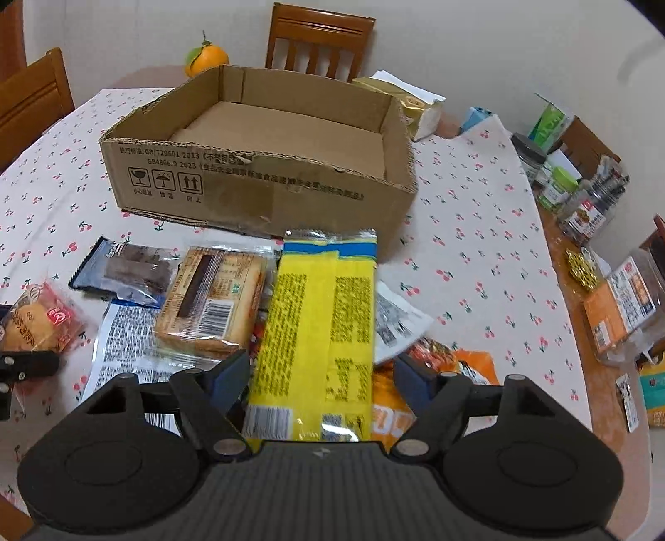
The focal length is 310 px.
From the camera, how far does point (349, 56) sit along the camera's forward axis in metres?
0.95

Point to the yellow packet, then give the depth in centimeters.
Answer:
(320, 329), 17.3 centimeters

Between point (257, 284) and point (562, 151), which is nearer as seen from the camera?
point (257, 284)

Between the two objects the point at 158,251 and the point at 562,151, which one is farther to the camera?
the point at 562,151

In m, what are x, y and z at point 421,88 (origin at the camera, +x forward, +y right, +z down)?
(1.054, 0.417, -0.822)

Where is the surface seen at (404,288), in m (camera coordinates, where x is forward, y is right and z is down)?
(0.249, 0.068, 0.003)

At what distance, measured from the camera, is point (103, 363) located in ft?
0.52

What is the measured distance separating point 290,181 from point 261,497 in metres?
0.19

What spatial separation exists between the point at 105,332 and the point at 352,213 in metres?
0.20

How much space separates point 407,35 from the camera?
879 millimetres

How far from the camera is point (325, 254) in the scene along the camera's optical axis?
0.691 feet

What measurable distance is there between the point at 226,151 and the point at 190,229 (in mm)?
85

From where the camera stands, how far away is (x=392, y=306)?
204 mm

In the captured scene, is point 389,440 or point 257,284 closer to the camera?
point 389,440

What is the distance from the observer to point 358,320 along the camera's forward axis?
17.5 cm

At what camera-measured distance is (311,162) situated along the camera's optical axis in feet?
0.62

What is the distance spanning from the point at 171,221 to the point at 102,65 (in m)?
1.60

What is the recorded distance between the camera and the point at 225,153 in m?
0.19
